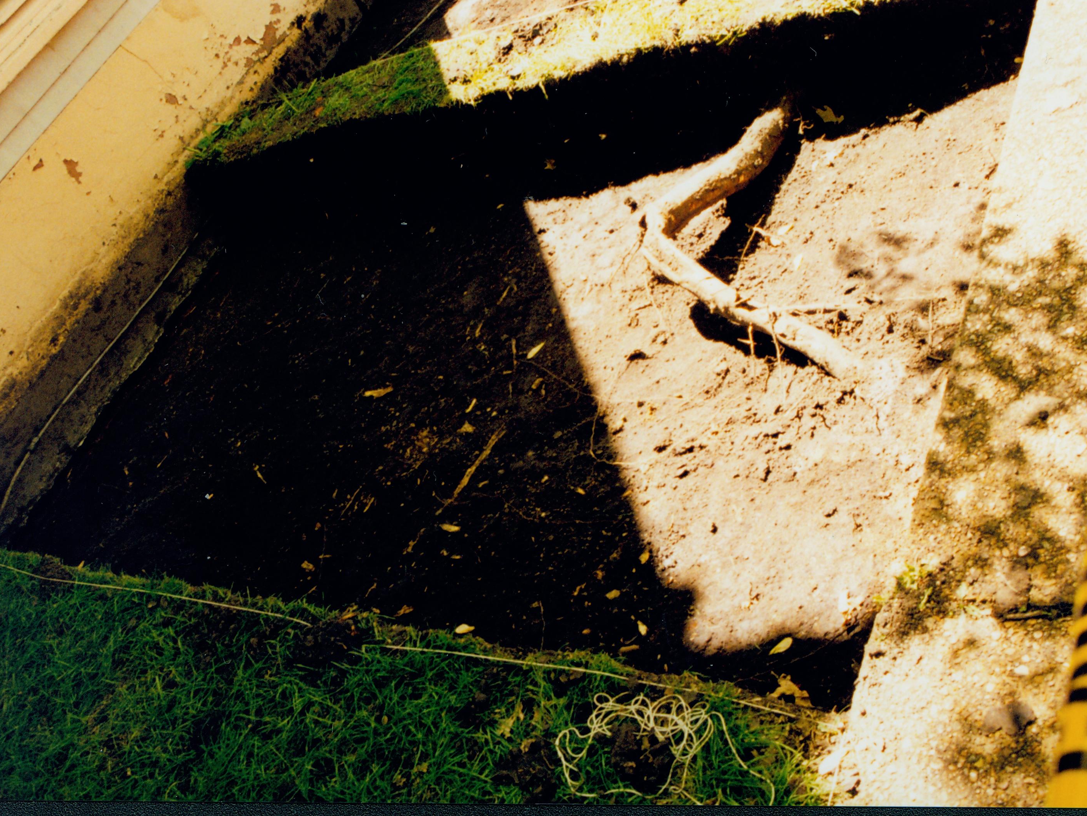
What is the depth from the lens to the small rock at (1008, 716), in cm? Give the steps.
Opposite edges: (981, 729), (1035, 714)
Actual size across the view ≈ 13.2 cm
Size in the image = √((1035 - 981)² + (729 - 714)²) = 56 px
Focal length ≈ 650 px
Distance from the camera = focal length × actual size / size in the image = 650 × 13.2 / 56 = 153.2 cm
